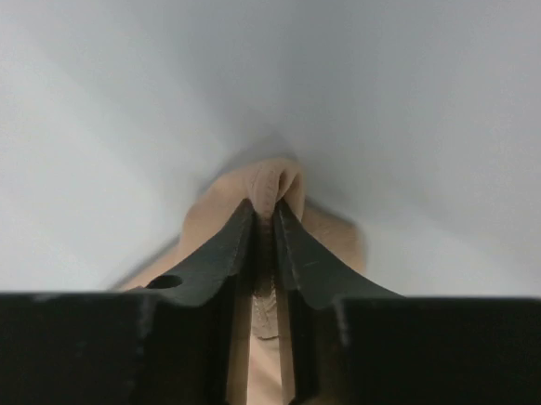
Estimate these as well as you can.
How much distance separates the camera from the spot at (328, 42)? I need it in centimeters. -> 14.0 cm
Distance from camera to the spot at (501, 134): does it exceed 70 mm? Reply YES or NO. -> YES
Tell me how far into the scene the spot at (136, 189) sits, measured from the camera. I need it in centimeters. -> 20.7 cm
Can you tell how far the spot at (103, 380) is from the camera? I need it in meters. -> 0.034 m
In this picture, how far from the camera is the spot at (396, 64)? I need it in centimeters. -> 13.5 cm
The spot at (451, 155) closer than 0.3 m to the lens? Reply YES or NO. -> YES
